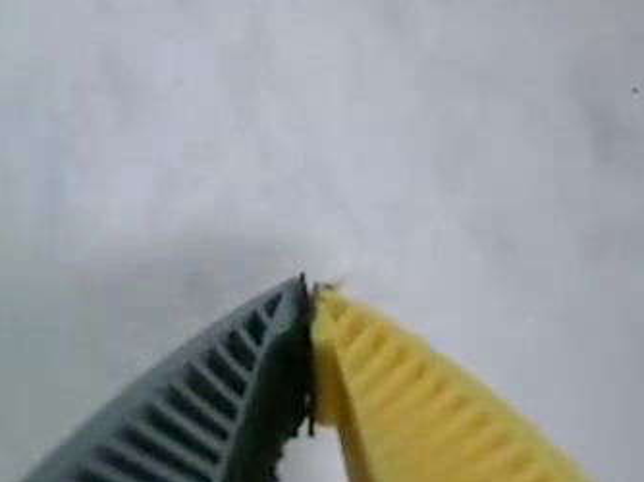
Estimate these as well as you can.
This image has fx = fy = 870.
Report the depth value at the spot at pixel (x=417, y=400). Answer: That's 10.5 cm.
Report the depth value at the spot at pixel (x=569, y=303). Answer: Its depth is about 13.5 cm.
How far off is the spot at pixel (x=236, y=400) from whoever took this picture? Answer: 10.5 cm.
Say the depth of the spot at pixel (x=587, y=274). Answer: Its depth is about 13.5 cm.
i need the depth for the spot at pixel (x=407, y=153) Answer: Roughly 13.7 cm.
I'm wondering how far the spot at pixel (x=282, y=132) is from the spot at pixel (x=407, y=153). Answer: ~2.0 cm
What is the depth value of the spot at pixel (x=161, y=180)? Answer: The spot at pixel (x=161, y=180) sits about 14.0 cm away.
